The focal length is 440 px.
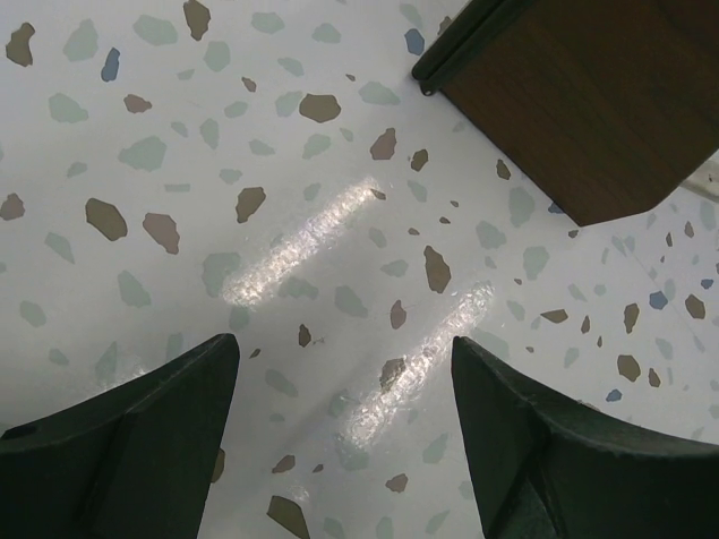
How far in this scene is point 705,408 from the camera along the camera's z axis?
0.903ft

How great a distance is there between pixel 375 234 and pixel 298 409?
0.302 feet

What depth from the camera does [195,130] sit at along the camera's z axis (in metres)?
0.205

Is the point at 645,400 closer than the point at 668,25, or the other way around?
the point at 668,25

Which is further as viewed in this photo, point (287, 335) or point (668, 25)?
point (287, 335)

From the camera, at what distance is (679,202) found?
0.953 ft

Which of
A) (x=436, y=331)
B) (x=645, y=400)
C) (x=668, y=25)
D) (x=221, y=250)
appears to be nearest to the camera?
(x=668, y=25)

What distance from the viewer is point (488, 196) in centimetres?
24.7

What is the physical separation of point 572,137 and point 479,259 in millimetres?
76

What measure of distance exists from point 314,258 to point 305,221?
0.061 ft

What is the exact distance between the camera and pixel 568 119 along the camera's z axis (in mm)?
204

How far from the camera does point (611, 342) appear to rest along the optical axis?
0.260 m

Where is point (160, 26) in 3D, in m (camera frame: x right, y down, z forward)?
(-0.093, -0.113, 0.206)

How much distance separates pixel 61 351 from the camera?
7.05 inches

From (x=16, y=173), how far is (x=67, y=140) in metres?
0.024

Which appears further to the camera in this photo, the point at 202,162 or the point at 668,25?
the point at 202,162

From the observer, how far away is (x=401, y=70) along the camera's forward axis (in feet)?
0.789

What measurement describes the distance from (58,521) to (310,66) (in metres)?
0.215

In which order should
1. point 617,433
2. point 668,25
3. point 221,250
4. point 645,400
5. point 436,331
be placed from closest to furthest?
point 617,433 < point 668,25 < point 221,250 < point 436,331 < point 645,400

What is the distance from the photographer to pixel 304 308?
210 mm

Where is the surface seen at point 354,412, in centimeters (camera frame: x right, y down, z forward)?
(-0.2, 6.8, 21.0)

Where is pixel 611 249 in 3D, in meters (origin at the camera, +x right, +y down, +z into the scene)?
(0.156, -0.012, 0.269)

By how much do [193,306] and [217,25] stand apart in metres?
0.136
